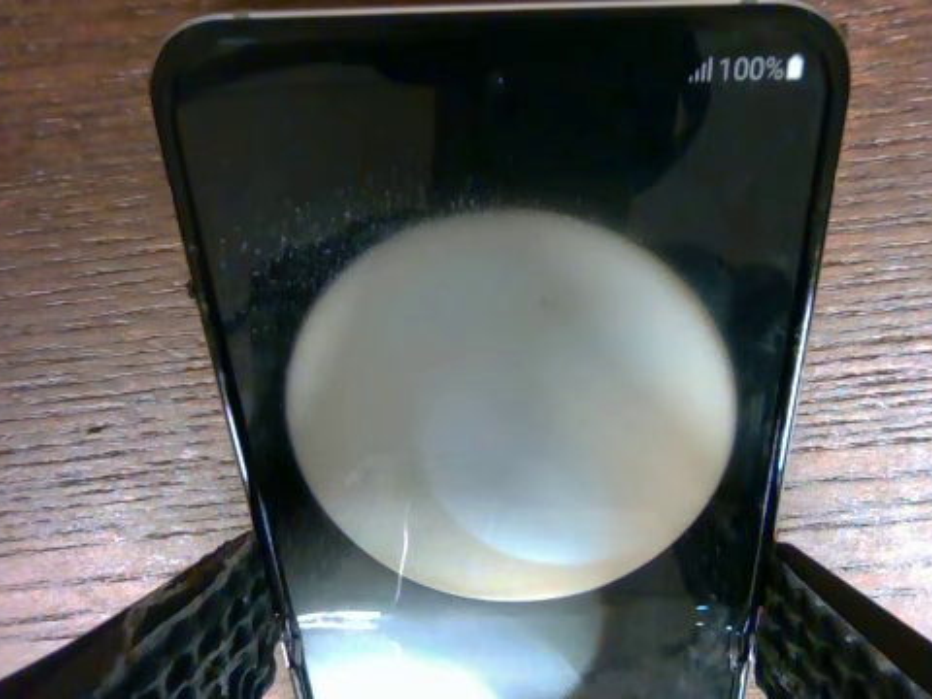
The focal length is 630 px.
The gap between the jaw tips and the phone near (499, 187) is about 0.058 m.
